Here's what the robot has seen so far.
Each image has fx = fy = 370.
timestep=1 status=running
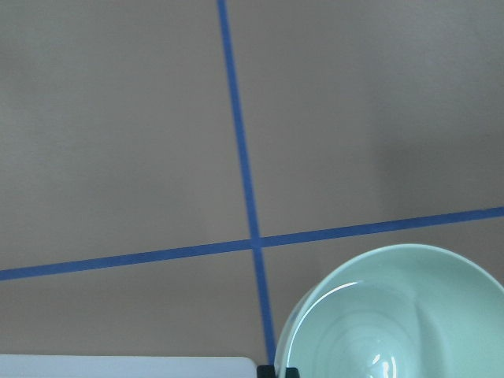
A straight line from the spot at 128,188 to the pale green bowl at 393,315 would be 0.233 metres long.
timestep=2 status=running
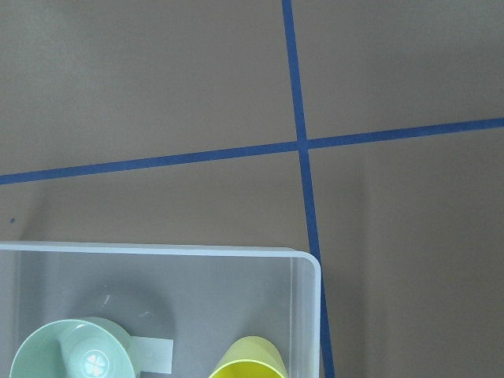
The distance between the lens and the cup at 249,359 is 0.295 metres.
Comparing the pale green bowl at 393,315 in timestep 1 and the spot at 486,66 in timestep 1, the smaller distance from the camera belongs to the pale green bowl at 393,315 in timestep 1.
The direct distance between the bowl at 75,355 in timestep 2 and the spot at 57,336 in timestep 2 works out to 0.028 metres.
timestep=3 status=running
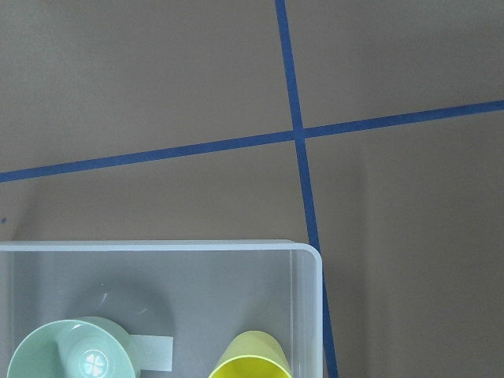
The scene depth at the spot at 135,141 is 0.369 metres.
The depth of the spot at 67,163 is 0.372 metres.
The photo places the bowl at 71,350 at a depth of 0.365 metres.
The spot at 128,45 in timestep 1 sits 0.336 metres from the camera.
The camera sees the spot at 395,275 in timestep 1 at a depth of 0.210 metres.
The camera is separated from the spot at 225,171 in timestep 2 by 0.372 metres.
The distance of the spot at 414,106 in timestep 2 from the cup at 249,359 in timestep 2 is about 0.282 metres.
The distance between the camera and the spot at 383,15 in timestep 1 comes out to 0.343 metres.
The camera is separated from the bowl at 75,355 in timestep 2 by 0.371 metres.
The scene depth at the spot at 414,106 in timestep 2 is 0.363 metres.
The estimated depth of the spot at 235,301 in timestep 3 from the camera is 0.361 metres.
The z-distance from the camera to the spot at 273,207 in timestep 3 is 0.361 metres.
